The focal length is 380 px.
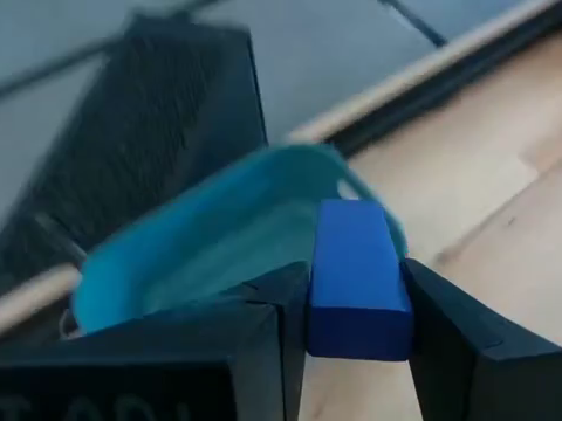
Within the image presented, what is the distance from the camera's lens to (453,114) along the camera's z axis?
0.991 ft

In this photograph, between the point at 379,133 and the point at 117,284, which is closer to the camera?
the point at 117,284

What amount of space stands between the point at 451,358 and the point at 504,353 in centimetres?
1.5

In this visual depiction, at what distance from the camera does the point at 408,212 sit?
26.6 centimetres

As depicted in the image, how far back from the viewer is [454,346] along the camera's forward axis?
0.066 meters

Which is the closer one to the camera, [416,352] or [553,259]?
[416,352]

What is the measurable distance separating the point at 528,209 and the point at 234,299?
26.6 cm

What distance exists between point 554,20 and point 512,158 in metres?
0.157

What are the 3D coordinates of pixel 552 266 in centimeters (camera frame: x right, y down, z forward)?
(18.4, 3.8, 24.0)

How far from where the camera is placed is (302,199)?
26.1 centimetres

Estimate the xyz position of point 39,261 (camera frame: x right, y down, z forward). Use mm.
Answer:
(-160, 34, 266)

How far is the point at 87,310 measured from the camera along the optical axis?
0.188 metres

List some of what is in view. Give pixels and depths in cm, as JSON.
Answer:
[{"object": "teal tray", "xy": [207, 250], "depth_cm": 25.5}, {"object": "dark blue bar", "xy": [357, 275], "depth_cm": 9.6}]

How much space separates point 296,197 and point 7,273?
0.197 meters

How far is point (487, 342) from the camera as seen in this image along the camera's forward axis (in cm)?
5.9

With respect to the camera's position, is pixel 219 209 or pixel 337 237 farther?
pixel 219 209

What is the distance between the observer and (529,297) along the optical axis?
0.232 metres

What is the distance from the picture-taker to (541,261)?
0.795 ft
